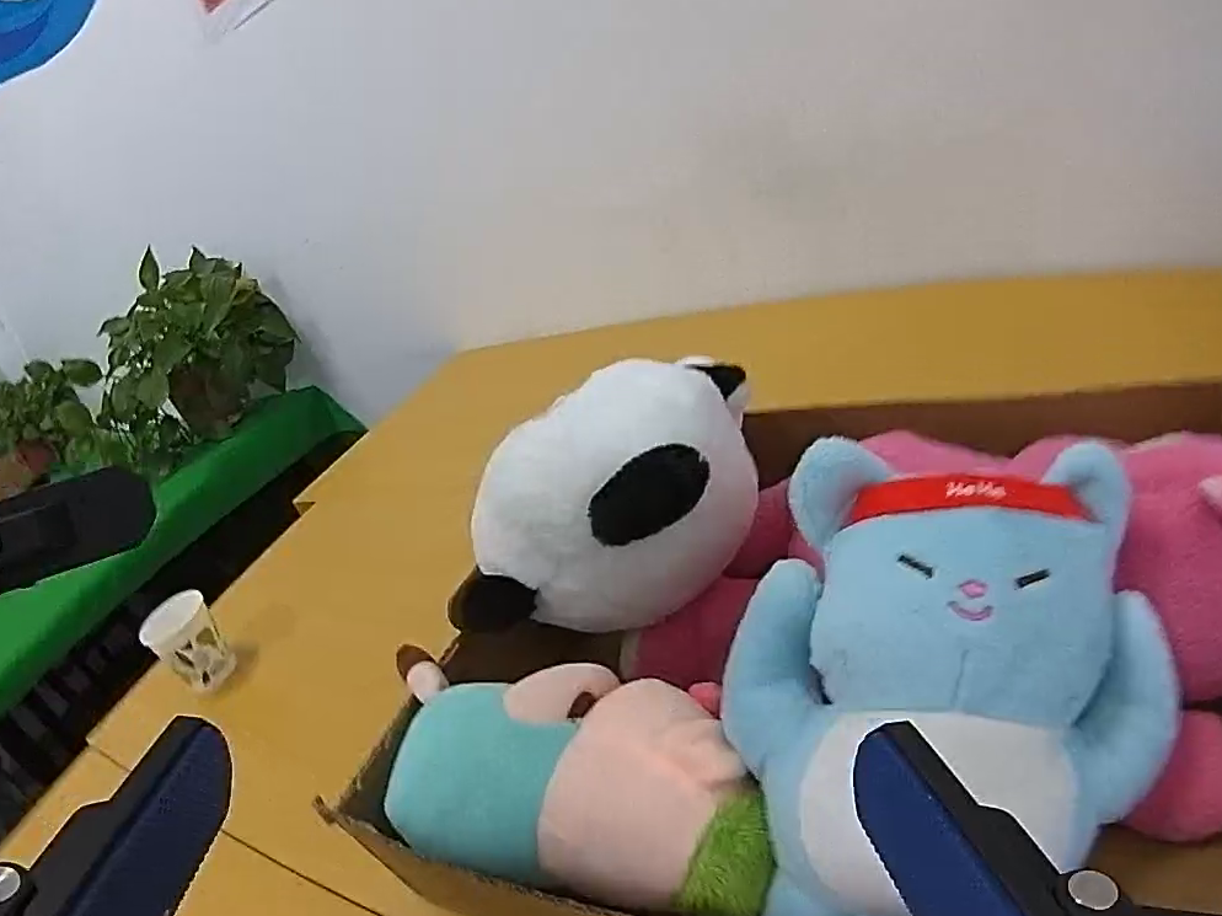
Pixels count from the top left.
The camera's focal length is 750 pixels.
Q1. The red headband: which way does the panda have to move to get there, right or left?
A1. right

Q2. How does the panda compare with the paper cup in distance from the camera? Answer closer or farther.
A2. closer

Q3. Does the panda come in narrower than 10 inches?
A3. yes

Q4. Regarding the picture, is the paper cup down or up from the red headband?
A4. down

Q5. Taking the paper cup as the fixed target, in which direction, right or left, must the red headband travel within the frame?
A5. left

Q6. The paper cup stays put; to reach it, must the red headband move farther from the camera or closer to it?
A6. farther

